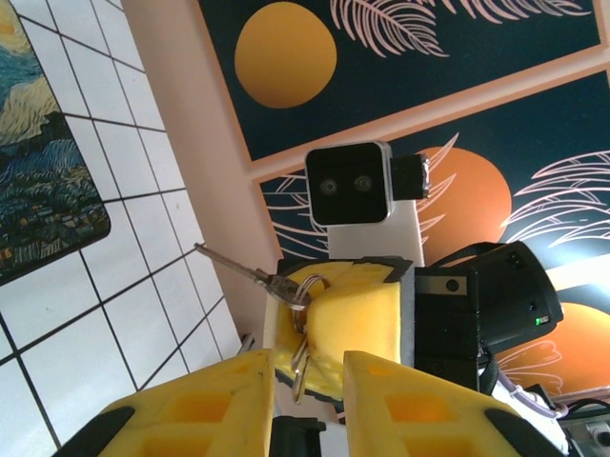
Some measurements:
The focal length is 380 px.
Query: How much farther forward along the gripper's pointing direction is the key seen at (278, 286) than the fingertips?
(a) 1.4 inches (b) 0.9 inches
Result: a
